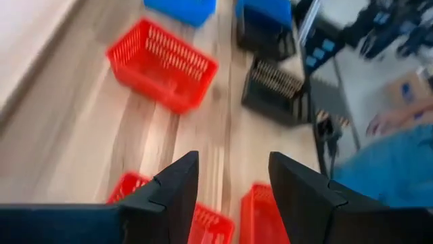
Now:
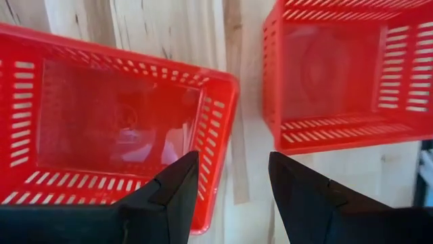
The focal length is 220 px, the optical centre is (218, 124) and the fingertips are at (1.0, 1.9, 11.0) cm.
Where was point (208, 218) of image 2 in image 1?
out of view
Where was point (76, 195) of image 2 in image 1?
out of view
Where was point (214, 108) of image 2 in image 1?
[217, 237]
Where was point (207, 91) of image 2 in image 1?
[213, 227]
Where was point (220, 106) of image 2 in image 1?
[221, 236]
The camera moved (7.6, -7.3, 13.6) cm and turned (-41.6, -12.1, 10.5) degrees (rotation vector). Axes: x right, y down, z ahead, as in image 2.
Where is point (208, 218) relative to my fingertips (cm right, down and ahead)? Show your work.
Same point in image 1: out of view, so can't triangulate
Depth by eye ≈ 16.0 cm
Right of the camera = (x - centre x) * depth / focal length = (208 - 218) * 16.0 / 220 = -0.7 cm
Down from the camera = (y - centre y) * depth / focal length = (218 - 124) * 16.0 / 220 = 6.8 cm
From the fingertips = (right, down, depth) - fingertips = (-0.7, 6.8, 16.0) - (1.0, 1.9, 11.0) = (-1.7, 4.9, 5.0) cm
Between the fingers? no
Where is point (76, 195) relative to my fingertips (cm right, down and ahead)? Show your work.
Same point in image 1: out of view, so can't triangulate
Depth by eye ≈ 16.1 cm
Right of the camera ≈ -10.5 cm
Down from the camera ≈ 5.3 cm
From the fingertips = (right, down, depth) - fingertips = (-10.5, 5.3, 16.1) - (1.0, 1.9, 11.0) = (-11.5, 3.4, 5.1) cm
Between the fingers? no
